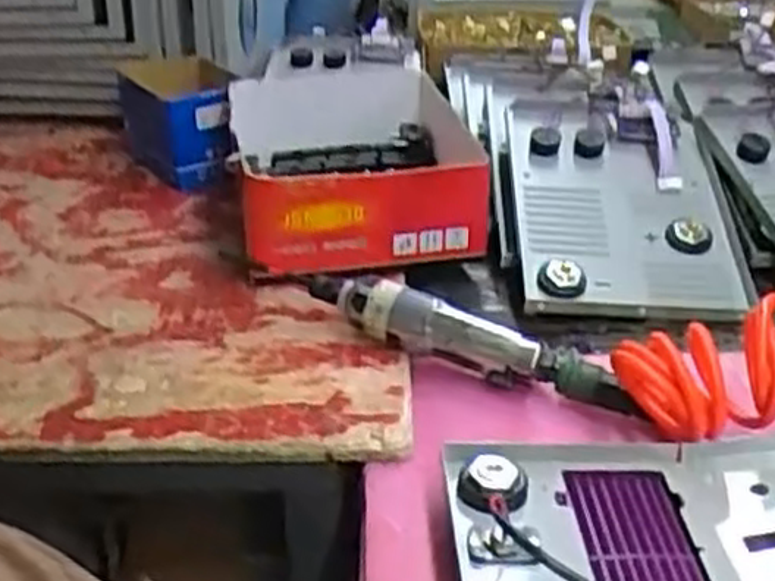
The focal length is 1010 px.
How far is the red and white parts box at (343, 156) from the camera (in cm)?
93.3
